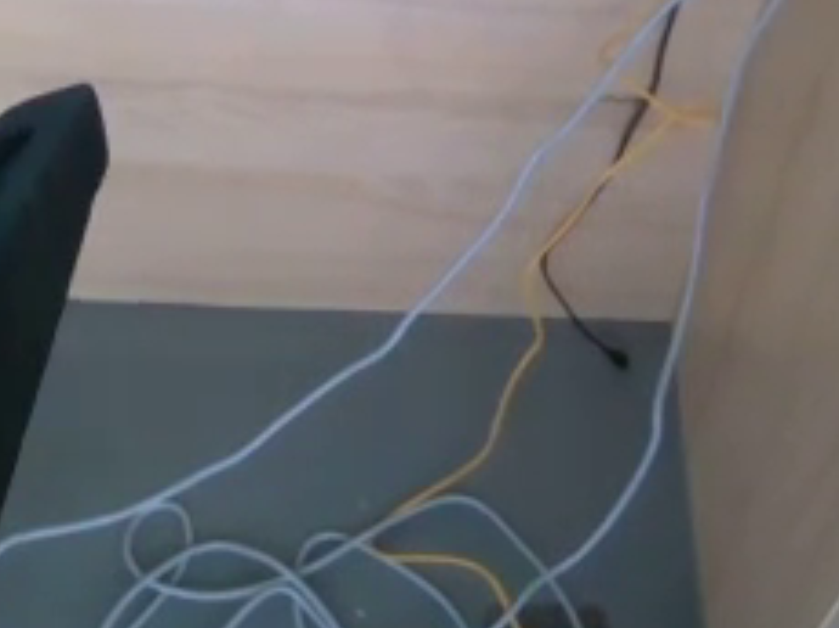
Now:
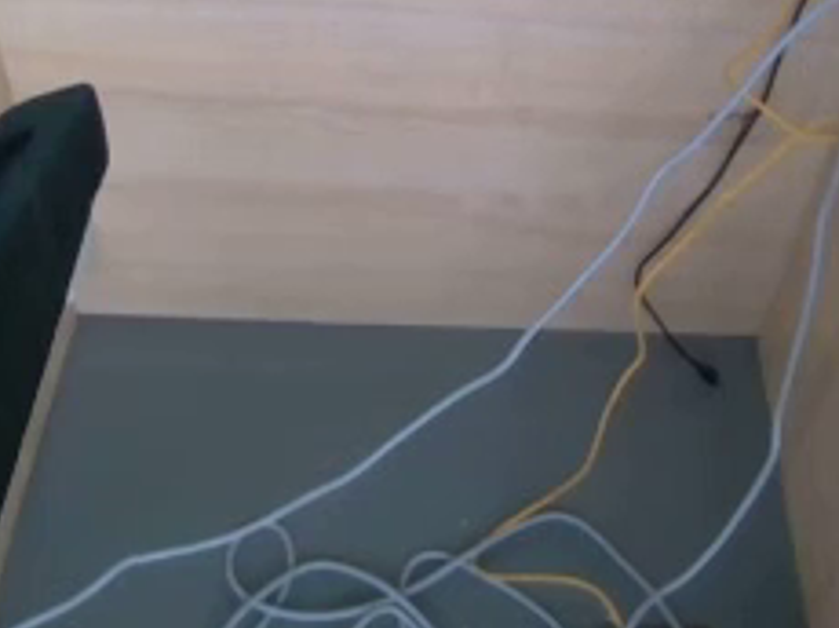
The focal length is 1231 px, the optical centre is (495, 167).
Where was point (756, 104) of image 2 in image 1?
[646, 88]
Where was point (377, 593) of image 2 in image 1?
[272, 572]
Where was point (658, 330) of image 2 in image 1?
[564, 315]
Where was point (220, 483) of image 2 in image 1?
[123, 463]
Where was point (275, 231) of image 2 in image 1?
[180, 214]
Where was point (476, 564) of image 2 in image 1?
[372, 544]
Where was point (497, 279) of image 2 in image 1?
[405, 263]
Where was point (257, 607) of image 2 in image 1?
[151, 586]
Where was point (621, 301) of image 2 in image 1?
[530, 285]
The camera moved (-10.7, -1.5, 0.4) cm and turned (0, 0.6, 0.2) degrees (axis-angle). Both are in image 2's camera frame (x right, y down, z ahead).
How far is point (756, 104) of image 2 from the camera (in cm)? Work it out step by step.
In image 1: (646, 88)
Lens distortion: small
Corrected for the turn = (646, 88) rotated by (0, -0.6, -0.2) degrees = (633, 88)
Disparity in x = 633 - 756 = -123 px
Pixels from centre = 633 - 495 = 138 px
Depth = (focal length * move right - pixels from centre * move ahead) / disparity = (1231 * (-10.7) - 138 * 0.4) / (-123) = (-13171.7 - 55.2) / (-123) = -13226.9 / (-123) = 107.5 cm
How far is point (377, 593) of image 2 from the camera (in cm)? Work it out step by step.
In image 1: (272, 572)
Lens distortion: small
Corrected for the turn = (272, 572) rotated by (0, -0.6, -0.2) degrees = (260, 574)
Disparity in x = 260 - 377 = -117 px
Pixels from centre = 260 - 495 = -235 px
Depth = (focal length * move right - pixels from centre * move ahead) / disparity = (1231 * (-10.7) - (-235) * 0.4) / (-117) = (-13171.7 - (-94)) / (-117) = -13077.7 / (-117) = 111.8 cm
